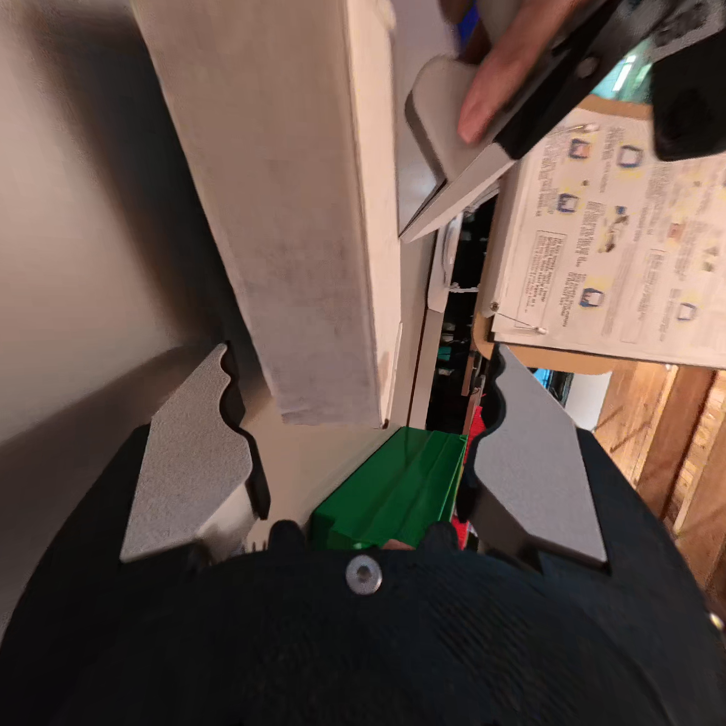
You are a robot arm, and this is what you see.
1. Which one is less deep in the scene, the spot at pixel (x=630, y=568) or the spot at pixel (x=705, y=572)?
spot at pixel (x=630, y=568)
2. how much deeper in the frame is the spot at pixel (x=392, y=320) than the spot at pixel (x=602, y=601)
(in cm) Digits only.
10.6
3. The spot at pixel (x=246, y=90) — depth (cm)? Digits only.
7.3
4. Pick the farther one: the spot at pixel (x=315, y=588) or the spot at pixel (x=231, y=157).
spot at pixel (x=231, y=157)
